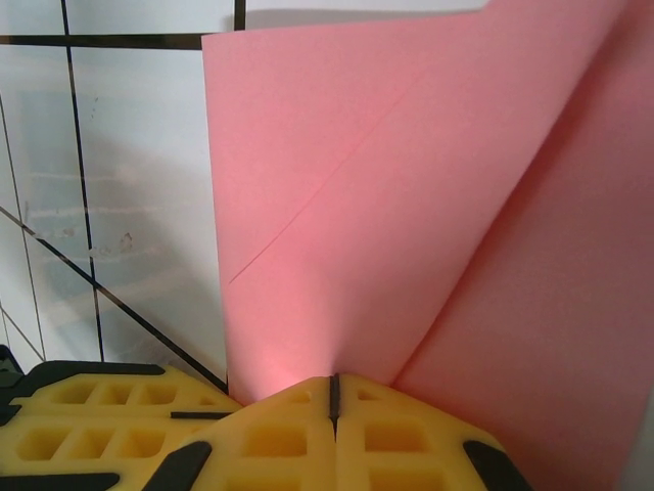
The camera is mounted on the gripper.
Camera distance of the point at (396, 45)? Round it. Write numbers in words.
Seven centimetres.
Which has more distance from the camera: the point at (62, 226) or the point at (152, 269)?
The point at (62, 226).
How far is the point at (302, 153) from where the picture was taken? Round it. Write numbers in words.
Nine centimetres.
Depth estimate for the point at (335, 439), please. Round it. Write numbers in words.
Six centimetres.
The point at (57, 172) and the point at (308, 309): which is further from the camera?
The point at (57, 172).
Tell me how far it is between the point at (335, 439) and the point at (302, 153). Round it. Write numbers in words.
Six centimetres.
